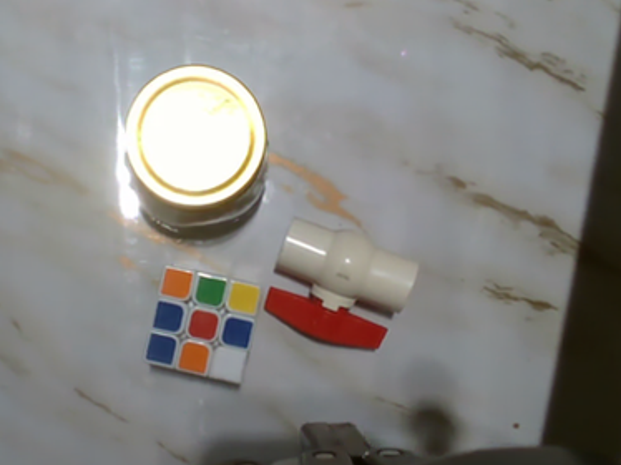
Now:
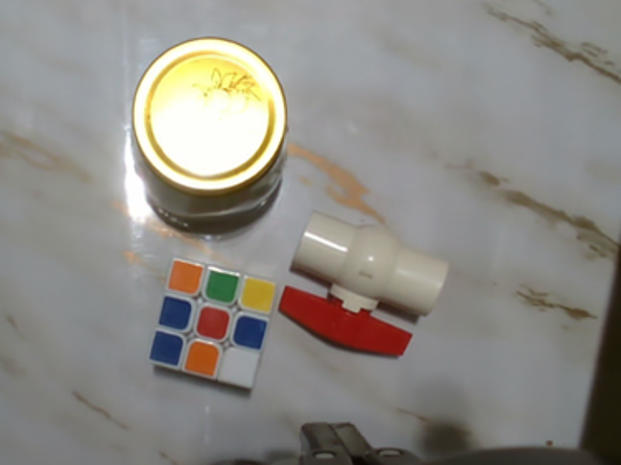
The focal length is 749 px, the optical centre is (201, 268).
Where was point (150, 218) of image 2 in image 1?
[143, 226]
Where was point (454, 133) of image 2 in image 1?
[424, 141]
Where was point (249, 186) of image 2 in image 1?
[234, 200]
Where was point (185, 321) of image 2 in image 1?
[177, 323]
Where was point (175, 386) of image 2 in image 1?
[170, 381]
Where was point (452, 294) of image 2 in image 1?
[423, 291]
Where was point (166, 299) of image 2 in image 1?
[160, 304]
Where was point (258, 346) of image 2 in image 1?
[245, 344]
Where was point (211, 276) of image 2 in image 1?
[201, 281]
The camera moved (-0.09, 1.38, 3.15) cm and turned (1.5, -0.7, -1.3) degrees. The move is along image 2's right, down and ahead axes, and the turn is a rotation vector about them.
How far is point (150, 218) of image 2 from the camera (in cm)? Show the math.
Match in image 1: (143, 226)
Lens distortion: small
Without the rotation = (143, 226) rotated by (-1.5, 0.7, 1.3) degrees = (153, 244)
Shift in y = 244 - 218 = 26 px
Pixels from centre = 244 - 268 = -24 px
Depth = (focal length · move down - pixels from centre · move ahead) / shift = (749 · 1.38 - (-24) · 3.15) / 26 = (1033.62 - (-75.6)) / 26 = 1109.22 / 26 = 42.7 cm
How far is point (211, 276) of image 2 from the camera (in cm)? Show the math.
Match in image 1: (201, 281)
Lens distortion: small
Without the rotation = (201, 281) rotated by (-1.5, 0.7, 1.3) degrees = (210, 301)
Shift in y = 301 - 276 = 25 px
Pixels from centre = 301 - 268 = 33 px
Depth = (focal length · move down - pixels from centre · move ahead) / shift = (749 · 1.38 - 33 · 3.15) / 25 = (1033.62 - 103.95) / 25 = 929.67 / 25 = 37.2 cm
